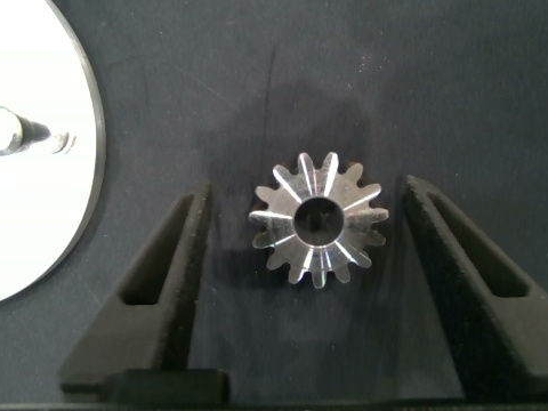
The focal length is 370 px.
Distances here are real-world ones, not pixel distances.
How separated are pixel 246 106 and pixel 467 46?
3.07 inches

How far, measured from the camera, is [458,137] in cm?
12.9

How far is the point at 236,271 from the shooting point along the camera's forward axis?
142mm

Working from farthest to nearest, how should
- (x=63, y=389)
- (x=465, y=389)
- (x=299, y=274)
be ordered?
(x=299, y=274)
(x=465, y=389)
(x=63, y=389)

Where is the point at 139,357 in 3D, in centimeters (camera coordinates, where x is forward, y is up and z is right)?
(6.6, -2.7, -2.4)

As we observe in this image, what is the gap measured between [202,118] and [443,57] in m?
0.086

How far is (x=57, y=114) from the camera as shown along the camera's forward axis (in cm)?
12.8

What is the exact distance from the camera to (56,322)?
0.491 feet

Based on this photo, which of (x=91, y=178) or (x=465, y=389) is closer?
(x=465, y=389)

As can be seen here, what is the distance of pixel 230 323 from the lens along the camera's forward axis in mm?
146

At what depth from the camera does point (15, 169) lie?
0.433ft

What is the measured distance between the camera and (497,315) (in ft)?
0.236

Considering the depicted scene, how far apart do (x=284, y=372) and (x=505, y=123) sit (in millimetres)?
124

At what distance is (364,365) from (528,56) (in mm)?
126

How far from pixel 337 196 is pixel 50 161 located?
0.330 feet

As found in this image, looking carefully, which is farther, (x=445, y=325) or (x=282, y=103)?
(x=282, y=103)

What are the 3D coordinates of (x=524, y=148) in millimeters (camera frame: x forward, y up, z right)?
(128, 20, 88)

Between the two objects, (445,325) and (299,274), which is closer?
(445,325)

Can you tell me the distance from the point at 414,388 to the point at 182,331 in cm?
11.0

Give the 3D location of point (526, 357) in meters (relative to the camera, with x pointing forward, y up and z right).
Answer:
(0.064, -0.027, 0.045)

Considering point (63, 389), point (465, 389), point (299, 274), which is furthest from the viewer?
point (299, 274)

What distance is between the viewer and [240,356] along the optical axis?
0.148m

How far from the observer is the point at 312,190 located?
0.373 feet
